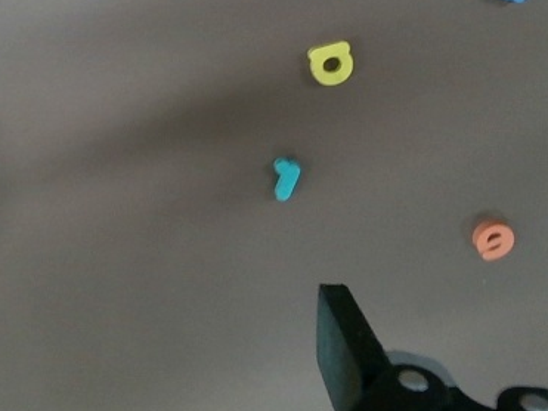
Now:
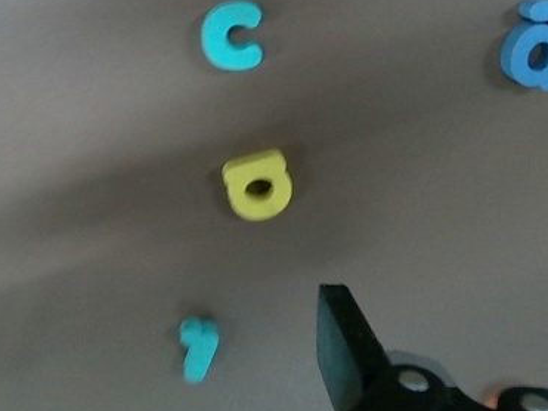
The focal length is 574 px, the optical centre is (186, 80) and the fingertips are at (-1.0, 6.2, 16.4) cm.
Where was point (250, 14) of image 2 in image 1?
out of view
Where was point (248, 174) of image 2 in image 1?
[325, 54]
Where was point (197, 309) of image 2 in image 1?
[285, 151]
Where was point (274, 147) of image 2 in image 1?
[342, 37]
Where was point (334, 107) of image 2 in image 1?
[382, 10]
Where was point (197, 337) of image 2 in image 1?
[286, 168]
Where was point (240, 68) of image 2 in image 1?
out of view
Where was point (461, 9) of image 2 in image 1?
out of view
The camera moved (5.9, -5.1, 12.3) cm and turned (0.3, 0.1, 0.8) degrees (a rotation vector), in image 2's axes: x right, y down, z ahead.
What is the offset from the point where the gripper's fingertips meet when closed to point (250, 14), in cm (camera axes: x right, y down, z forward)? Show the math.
Same point in image 1: out of view, so can't triangulate
Depth ≈ 20.3 cm
Right of the camera = (x − centre x) × depth / focal length = (250 − 186) × 20.3 / 574 = 2.3 cm
Down from the camera = (y − centre y) × depth / focal length = (14 − 80) × 20.3 / 574 = -2.3 cm
From the fingertips = (right, down, depth) − fingertips = (2.3, -2.3, 20.3) − (-1.0, 6.2, 16.4) = (3.3, -8.5, 3.9) cm
Between the fingers? no
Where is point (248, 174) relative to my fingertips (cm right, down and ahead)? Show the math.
Same point in image 1: (325, 54)
Lens distortion: small
With the camera's turn undone = (325, 54) rotated by (-0.3, -0.1, -0.8) degrees = (324, 55)
Disparity in y = 55 − 174 = -119 px
Pixels from centre = 55 − 80 = -25 px
Depth = (focal length × move down − pixels from centre × move ahead) / disparity = (574 × (-5.1) − (-25) × 12.3) / (-119) = (-2927.4 − (-307.5)) / (-119) = -2619.9 / (-119) = 22.0 cm
Right of the camera = (x − centre x) × depth / focal length = (248 − 186) × 22.0 / 574 = 2.4 cm
Down from the camera = (y − centre y) × depth / focal length = (174 − 80) × 22.0 / 574 = 3.6 cm
From the fingertips = (right, down, depth) − fingertips = (2.4, 3.6, 22.0) − (-1.0, 6.2, 16.4) = (3.4, -2.6, 5.6) cm
Between the fingers? no
